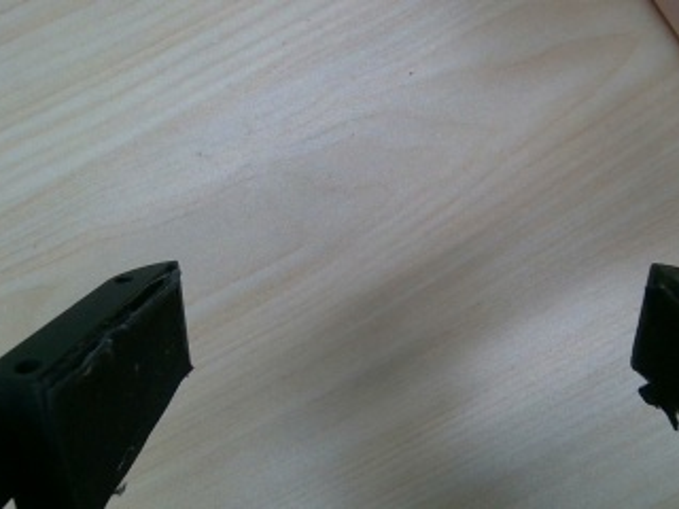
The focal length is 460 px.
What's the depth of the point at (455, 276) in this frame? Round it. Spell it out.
Fifteen centimetres.

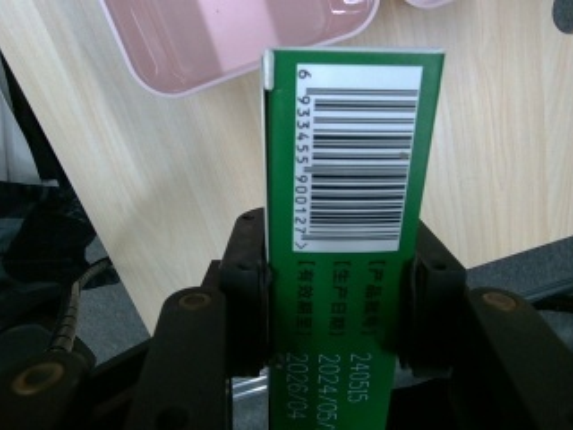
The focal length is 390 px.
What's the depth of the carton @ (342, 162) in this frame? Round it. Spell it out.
Seven centimetres.

